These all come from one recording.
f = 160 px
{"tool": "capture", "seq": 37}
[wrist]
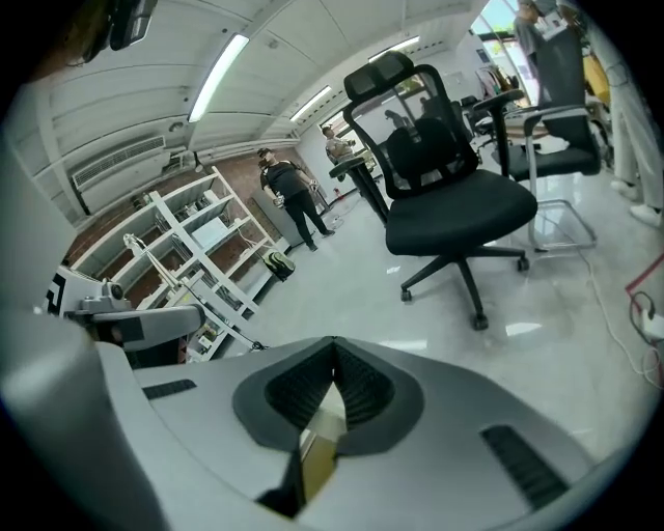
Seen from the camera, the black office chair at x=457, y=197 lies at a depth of 46 cm.
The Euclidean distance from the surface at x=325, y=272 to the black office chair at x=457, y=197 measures 134 cm.
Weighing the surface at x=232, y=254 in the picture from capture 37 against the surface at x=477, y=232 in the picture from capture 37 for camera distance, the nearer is the surface at x=477, y=232 in the picture from capture 37.
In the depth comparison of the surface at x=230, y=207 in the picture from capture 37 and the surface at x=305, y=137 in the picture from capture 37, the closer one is the surface at x=230, y=207 in the picture from capture 37.
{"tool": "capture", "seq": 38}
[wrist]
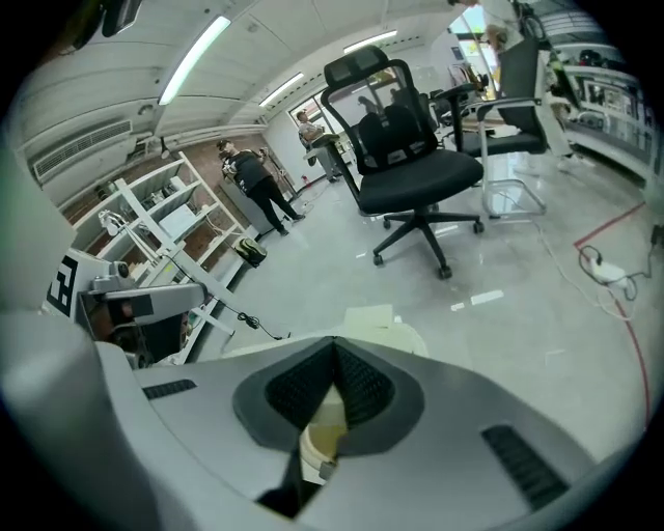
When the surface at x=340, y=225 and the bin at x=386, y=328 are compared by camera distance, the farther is the surface at x=340, y=225.
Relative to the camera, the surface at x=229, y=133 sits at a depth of 269 cm.
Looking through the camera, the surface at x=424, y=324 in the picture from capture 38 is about 56 cm away.
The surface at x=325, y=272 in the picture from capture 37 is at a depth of 164 cm.
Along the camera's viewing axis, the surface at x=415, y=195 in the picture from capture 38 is 49 cm out.
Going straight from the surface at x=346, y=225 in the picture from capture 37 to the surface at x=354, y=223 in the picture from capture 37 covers 19 cm.
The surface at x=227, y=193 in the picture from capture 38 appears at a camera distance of 265 cm.
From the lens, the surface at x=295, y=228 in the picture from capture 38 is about 235 cm away.
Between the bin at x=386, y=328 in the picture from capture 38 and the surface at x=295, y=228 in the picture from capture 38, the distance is 229 cm.
